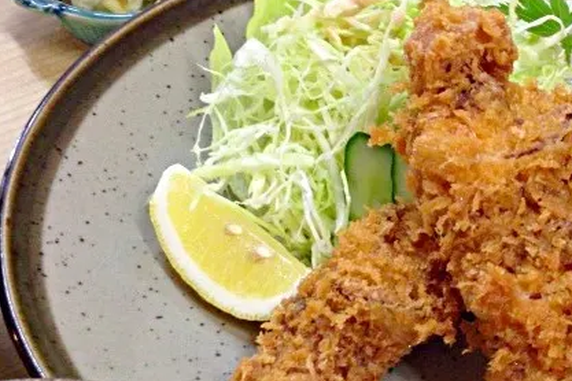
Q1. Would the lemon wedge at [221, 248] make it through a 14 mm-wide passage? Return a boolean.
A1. false

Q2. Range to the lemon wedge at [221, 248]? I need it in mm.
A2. 423 mm

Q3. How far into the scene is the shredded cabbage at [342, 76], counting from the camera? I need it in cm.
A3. 46.9 cm

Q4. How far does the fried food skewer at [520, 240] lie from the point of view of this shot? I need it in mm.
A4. 388 mm

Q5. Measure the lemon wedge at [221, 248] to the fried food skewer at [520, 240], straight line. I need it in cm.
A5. 9.6 cm

